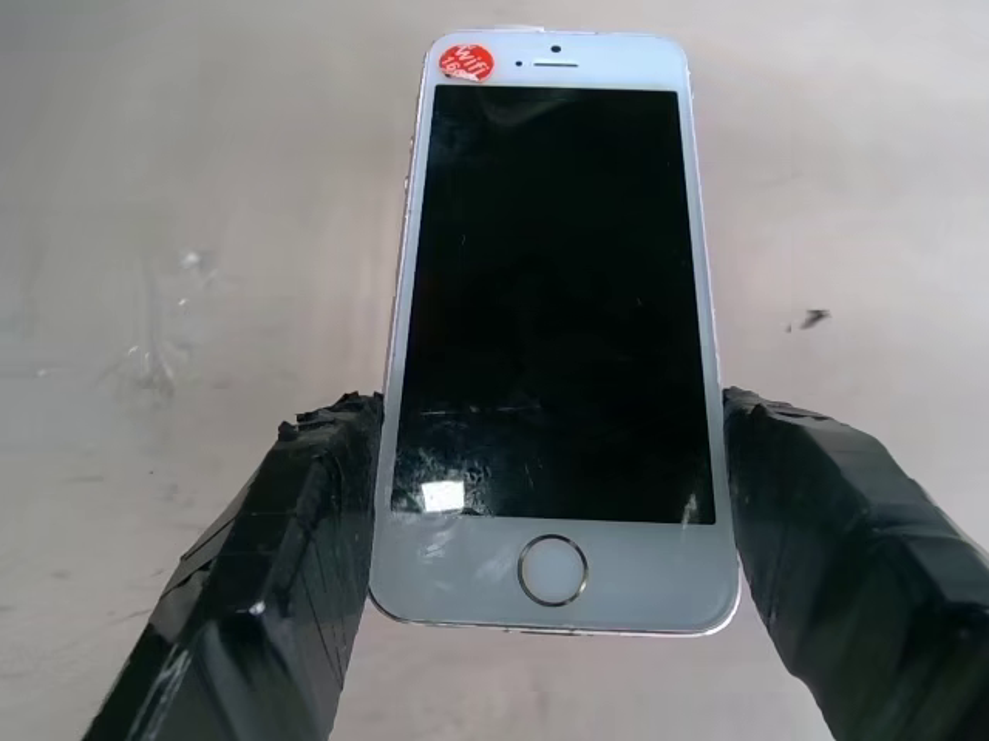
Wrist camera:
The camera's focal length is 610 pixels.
Question: Am I right that the phone @ (547,309) is wider than 3 cm? Write 1 for yes and 0 for no.
Answer: 1

